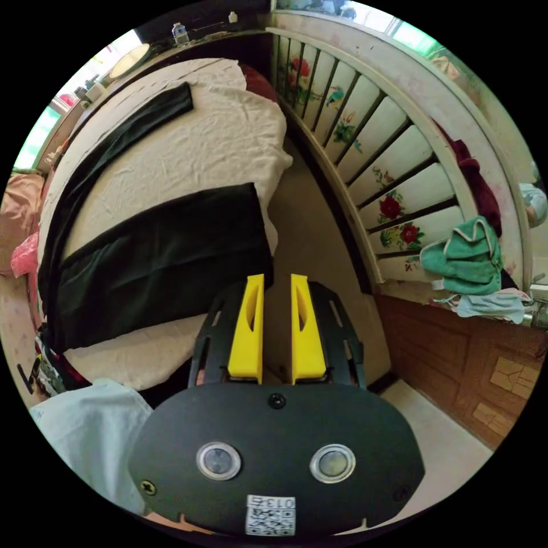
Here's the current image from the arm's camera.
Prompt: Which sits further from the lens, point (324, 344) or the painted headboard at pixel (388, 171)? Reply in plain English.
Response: Between the painted headboard at pixel (388, 171) and point (324, 344), the greater distance from the camera belongs to the painted headboard at pixel (388, 171).

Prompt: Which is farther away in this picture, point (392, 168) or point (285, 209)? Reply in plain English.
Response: Comparing point (392, 168) with point (285, 209), the object at greater depth is point (285, 209).

